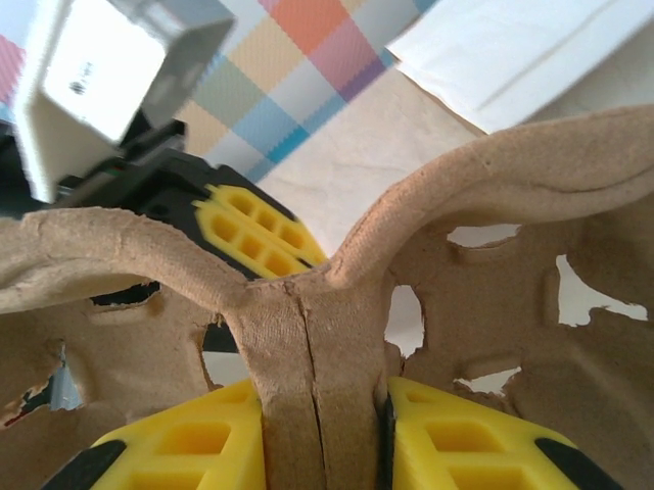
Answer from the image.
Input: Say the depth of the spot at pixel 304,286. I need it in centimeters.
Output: 7.1
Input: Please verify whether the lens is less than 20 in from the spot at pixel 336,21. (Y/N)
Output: N
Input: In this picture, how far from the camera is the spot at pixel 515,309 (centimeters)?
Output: 10.4
